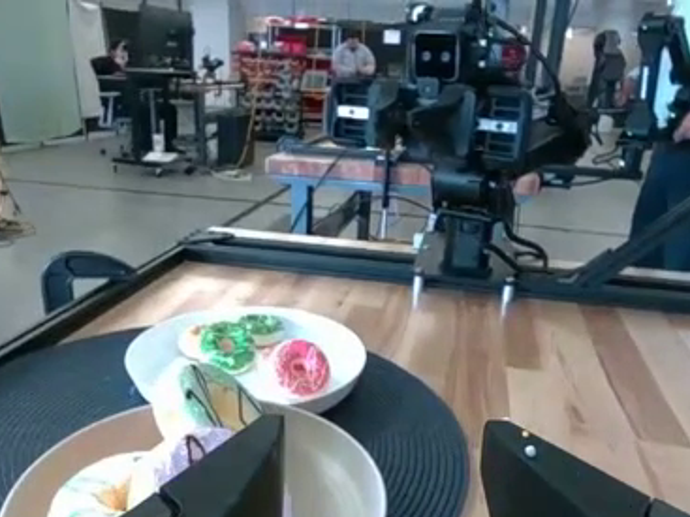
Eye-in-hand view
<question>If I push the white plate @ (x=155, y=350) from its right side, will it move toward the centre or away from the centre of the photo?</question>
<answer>Away from the centre.</answer>
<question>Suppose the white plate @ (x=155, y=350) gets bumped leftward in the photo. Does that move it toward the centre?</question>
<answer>No.</answer>
